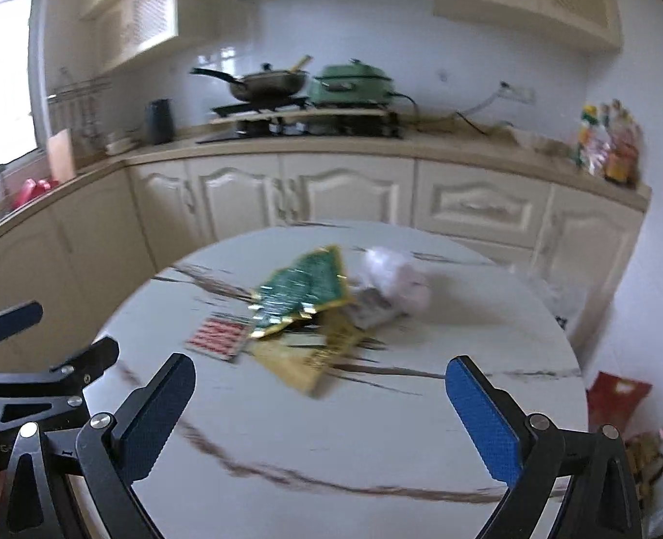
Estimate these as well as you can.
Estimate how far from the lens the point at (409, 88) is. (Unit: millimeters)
1099 mm
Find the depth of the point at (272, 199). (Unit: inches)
37.4 in
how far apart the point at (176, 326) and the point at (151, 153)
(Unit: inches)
40.6 in
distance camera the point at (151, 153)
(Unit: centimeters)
99.6 cm
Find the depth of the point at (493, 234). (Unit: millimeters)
781 mm
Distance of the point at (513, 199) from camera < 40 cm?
no
